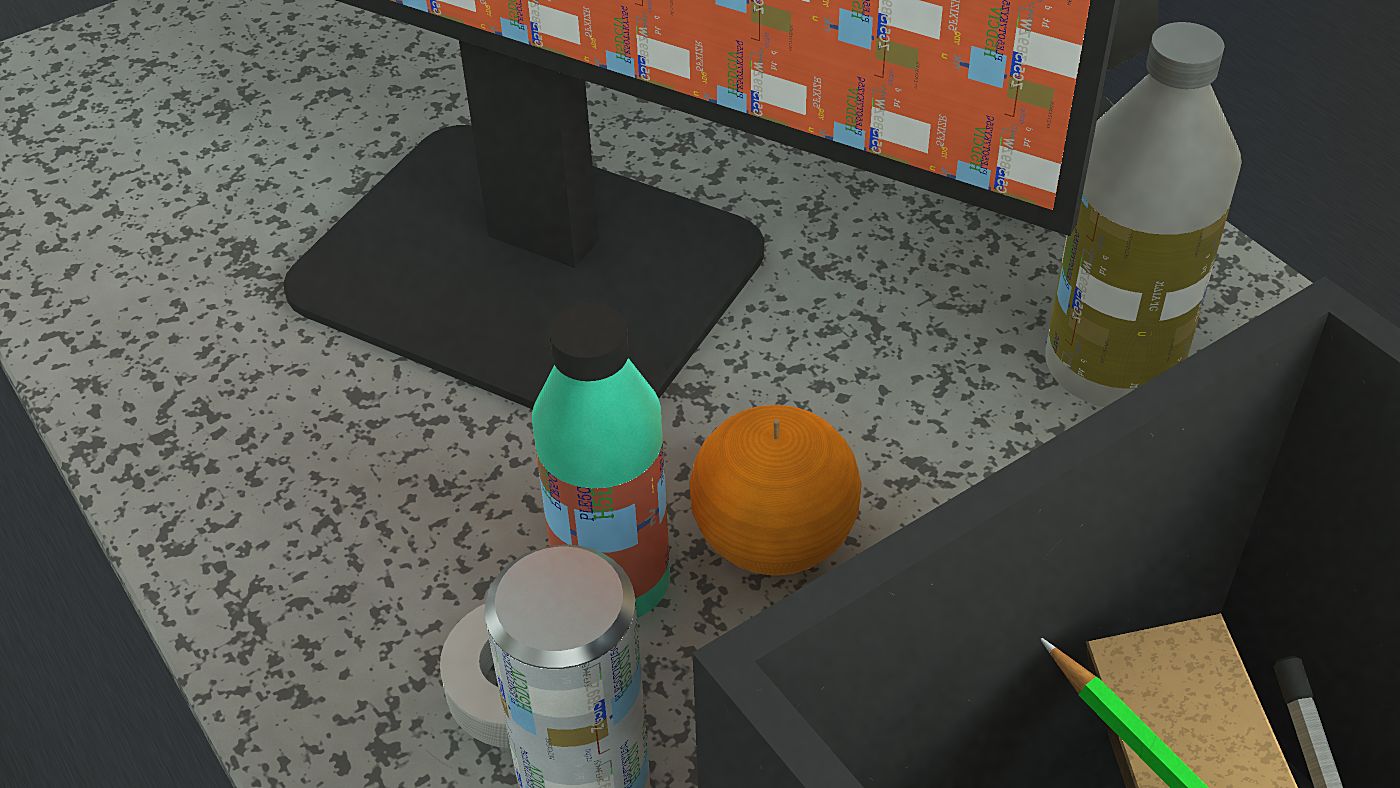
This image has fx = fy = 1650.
the depth at the bottle seen at (603,450), in mm?

approximately 652 mm

Could you estimate how far the monitor seen at (653,249) is from the camera, in mm?

approximately 887 mm

Find the real distance, not the image one, between the monitor seen at (653,249) and the can seen at (569,669). Answer in mm.

approximately 365 mm

What distance is the can seen at (569,669) from the camera at, in mm?

approximately 566 mm

